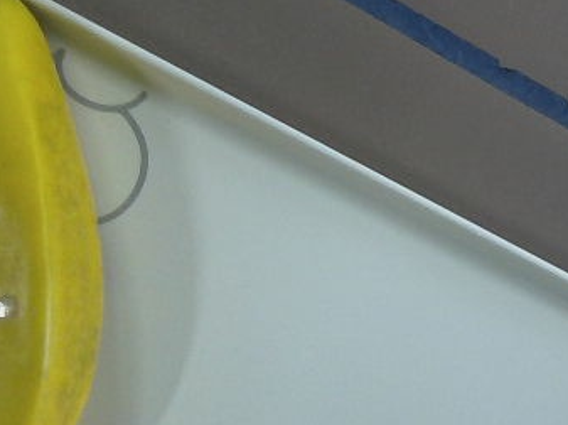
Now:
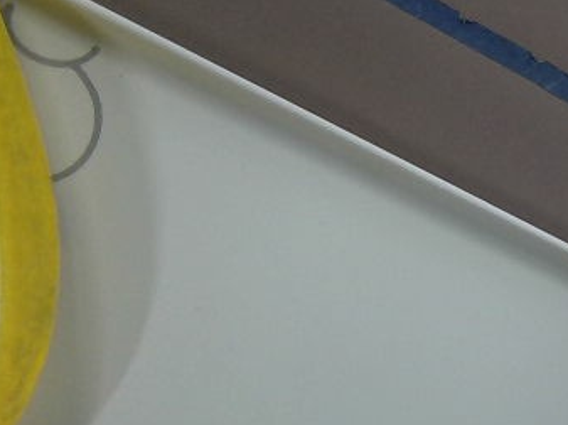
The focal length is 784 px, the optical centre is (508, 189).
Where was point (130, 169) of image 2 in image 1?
[174, 212]
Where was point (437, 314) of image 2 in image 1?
[471, 359]
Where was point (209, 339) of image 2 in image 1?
[248, 381]
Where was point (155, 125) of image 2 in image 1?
[200, 169]
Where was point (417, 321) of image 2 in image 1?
[451, 365]
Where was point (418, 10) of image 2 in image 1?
[458, 58]
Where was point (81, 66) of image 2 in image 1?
[129, 111]
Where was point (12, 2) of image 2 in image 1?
[64, 48]
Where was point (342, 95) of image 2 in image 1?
[383, 140]
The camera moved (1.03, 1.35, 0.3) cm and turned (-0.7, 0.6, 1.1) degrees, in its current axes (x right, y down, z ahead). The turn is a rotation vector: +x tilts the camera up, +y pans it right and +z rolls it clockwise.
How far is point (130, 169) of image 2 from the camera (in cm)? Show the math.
Same point in image 1: (174, 212)
Lens distortion: small
Without the rotation = (174, 212) rotated by (0.7, -0.6, -1.1) degrees = (165, 209)
Parallax in y = 209 − 169 = 40 px
Pixels from centre = 209 − 189 = 20 px
Depth = (focal length × move down − pixels from centre × move ahead) ÷ parallax = (784 × 1.35 − 20 × 0.3) ÷ 40 = (1058.4 − 6) ÷ 40 = 1052.4 ÷ 40 = 26.3 cm
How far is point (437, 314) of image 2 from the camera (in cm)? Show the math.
Same point in image 1: (471, 359)
Lens distortion: small
Without the rotation = (471, 359) rotated by (0.7, -0.6, -1.1) degrees = (466, 350)
Parallax in y = 350 − 314 = 36 px
Pixels from centre = 350 − 189 = 161 px
Depth = (focal length × move down − pixels from centre × move ahead) ÷ parallax = (784 × 1.35 − 161 × 0.3) ÷ 36 = (1058.4 − 48.3) ÷ 36 = 1010.1 ÷ 36 = 28.1 cm
